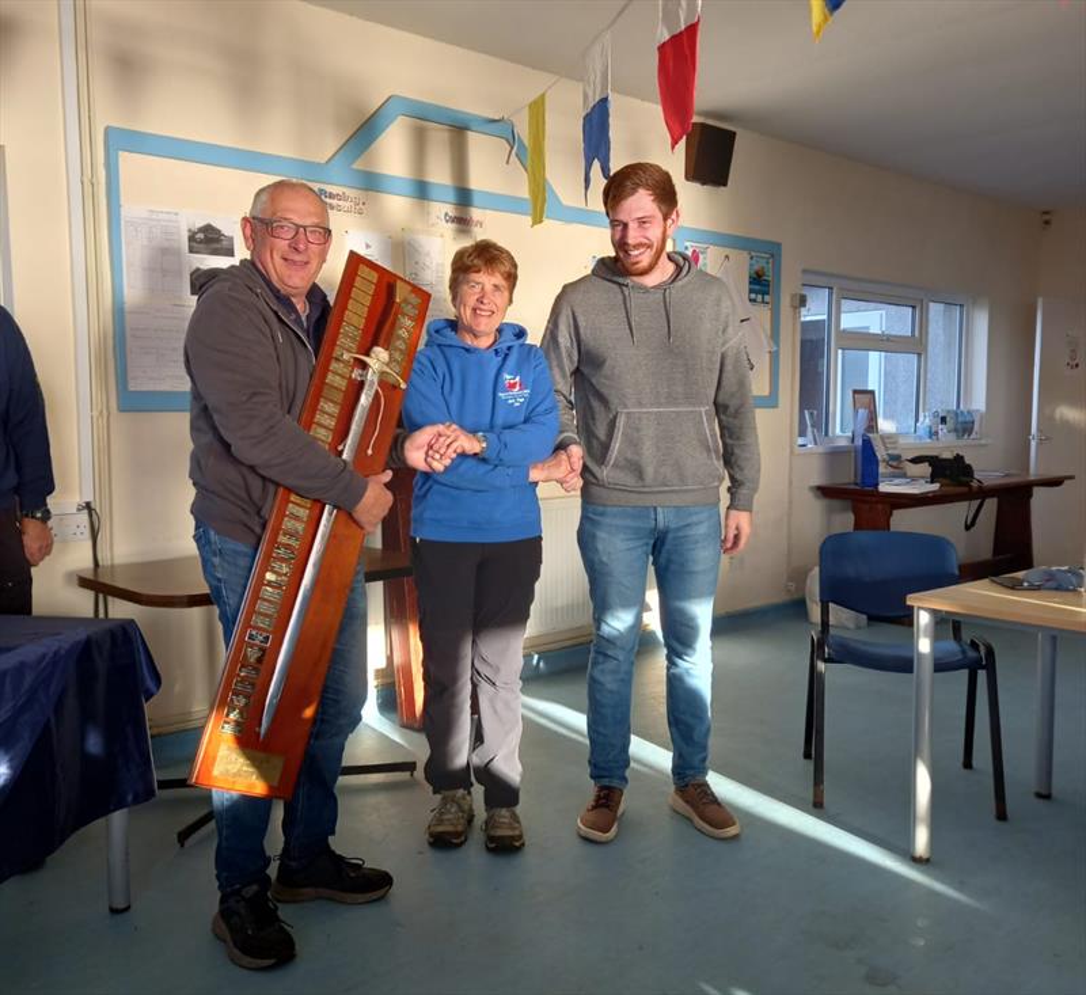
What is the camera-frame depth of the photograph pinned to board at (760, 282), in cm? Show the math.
Edge pixels: (761, 253), (759, 304)
True span across the line of sight ≈ 26.4 cm
Apparent span = sqrt((761 - 759)^2 + (304 - 253)^2) = 51 px
Focal length ≈ 950 px
Depth = focal length * true span / apparent span = 950 * 26.4 / 51 = 491.8 cm
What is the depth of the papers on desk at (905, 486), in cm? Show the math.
Edge pixels: (878, 484), (940, 487)
True span across the line of sight ≈ 33.1 cm
Apparent span = sqrt((940 - 878)^2 + (487 - 484)^2) = 62 px
Depth = focal length * true span / apparent span = 950 * 33.1 / 62 = 507.2 cm
